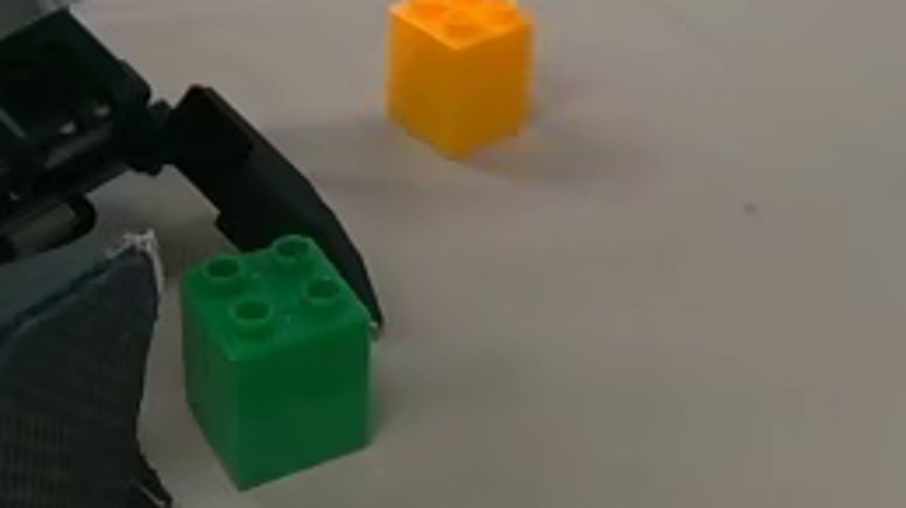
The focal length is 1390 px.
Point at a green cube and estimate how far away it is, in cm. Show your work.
Location: (274, 320)
Opposite edges: (247, 259), (315, 465)
Size in the image = √((315 − 247)² + (465 − 259)²) = 217 px
True size ≈ 4.5 cm
Distance = focal length × true size ÷ size in the image = 1390 × 4.5 ÷ 217 = 28.8 cm
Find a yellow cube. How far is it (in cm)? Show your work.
Location: (459, 85)
Opposite edges: (393, 61), (529, 68)
Size in the image = √((529 − 393)² + (68 − 61)²) = 136 px
True size ≈ 3.9 cm
Distance = focal length × true size ÷ size in the image = 1390 × 3.9 ÷ 136 = 39.9 cm
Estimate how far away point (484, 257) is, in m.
0.360
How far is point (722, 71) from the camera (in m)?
0.458
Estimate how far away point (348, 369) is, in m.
0.283
